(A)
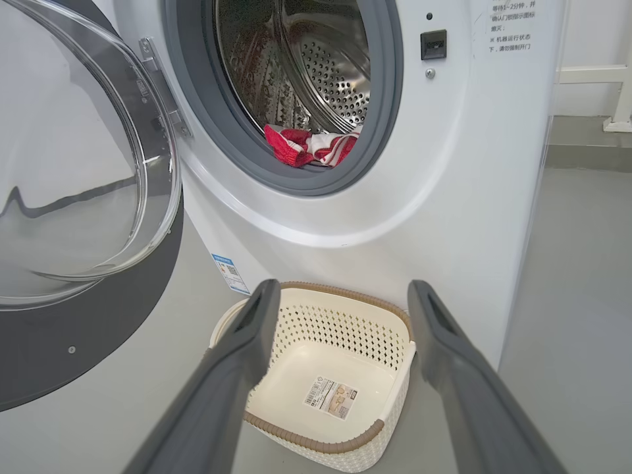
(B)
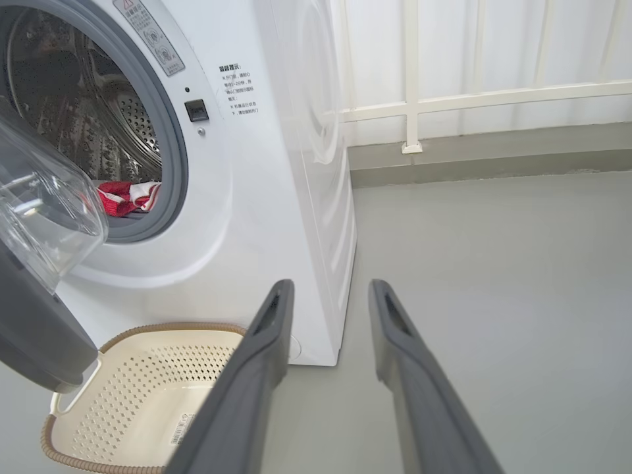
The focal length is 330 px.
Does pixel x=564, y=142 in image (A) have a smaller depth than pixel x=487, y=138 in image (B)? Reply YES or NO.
YES.
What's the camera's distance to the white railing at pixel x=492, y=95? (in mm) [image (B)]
968 mm.
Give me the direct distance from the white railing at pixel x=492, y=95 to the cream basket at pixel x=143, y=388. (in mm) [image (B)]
1165 mm.
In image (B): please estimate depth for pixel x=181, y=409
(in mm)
541 mm.
